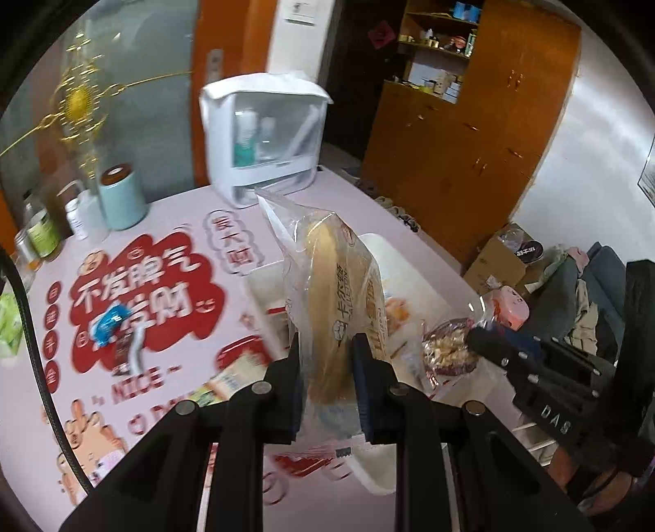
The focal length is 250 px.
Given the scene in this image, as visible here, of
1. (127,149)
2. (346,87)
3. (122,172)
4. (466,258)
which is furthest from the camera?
(346,87)

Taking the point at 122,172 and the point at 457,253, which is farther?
the point at 457,253

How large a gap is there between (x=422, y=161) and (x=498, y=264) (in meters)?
0.969

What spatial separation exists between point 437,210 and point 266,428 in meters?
2.005

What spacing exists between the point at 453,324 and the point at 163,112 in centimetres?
70.8

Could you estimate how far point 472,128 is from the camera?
1262 millimetres

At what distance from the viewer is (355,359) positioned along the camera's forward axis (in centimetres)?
10.4

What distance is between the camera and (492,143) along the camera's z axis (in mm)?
1196

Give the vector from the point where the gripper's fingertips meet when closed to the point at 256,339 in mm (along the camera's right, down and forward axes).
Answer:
(-102, 56, 222)

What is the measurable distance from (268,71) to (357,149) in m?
2.548

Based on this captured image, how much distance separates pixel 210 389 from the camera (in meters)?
0.282

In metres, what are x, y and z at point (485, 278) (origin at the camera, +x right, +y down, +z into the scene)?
(1.049, 0.008, 1.418)

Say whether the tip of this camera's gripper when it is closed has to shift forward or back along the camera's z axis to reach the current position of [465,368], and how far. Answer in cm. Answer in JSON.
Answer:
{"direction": "forward", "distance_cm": 5.4}

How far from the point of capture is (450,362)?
0.191 metres

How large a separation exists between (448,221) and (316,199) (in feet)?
4.851

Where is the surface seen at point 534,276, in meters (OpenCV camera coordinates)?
(1.397, -0.009, 1.252)

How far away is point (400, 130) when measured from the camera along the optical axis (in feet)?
5.643

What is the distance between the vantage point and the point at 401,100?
1.584 meters

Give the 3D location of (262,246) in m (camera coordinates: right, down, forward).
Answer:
(-0.124, -0.062, 0.485)

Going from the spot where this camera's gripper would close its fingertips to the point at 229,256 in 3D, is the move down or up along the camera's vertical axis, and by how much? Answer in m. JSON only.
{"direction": "up", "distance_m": 0.075}

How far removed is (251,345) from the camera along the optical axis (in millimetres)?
346

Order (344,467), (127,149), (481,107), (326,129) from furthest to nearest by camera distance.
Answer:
(326,129)
(481,107)
(127,149)
(344,467)

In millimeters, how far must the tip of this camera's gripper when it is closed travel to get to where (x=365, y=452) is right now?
237

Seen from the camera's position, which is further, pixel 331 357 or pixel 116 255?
pixel 116 255

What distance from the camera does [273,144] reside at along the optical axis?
0.497 metres

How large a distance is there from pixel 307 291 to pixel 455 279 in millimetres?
505

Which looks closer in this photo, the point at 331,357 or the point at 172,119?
the point at 331,357
